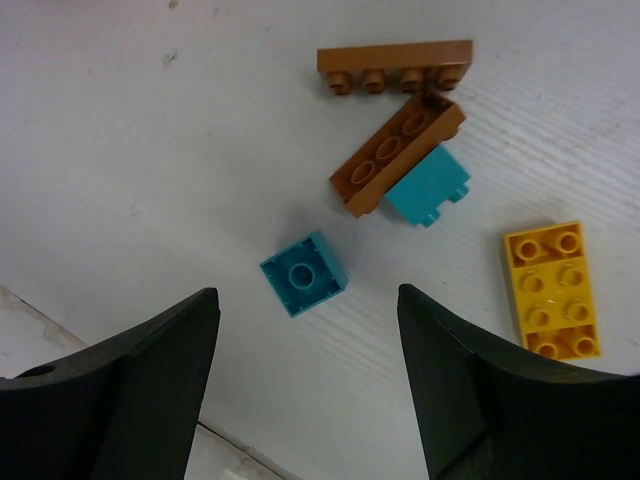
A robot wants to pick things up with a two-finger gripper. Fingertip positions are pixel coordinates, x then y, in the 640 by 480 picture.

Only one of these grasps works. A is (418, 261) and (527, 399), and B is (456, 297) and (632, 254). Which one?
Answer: B

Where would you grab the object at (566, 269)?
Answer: [[482, 297], [605, 276]]

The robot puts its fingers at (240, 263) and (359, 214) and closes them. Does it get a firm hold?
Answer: No

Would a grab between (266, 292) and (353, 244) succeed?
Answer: Yes

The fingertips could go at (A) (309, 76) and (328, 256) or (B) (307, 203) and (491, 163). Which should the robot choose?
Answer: B

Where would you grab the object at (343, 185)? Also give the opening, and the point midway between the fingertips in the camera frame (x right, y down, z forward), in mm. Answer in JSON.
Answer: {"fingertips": [[371, 229], [417, 39]], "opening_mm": 90, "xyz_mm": [34, -50, 188]}

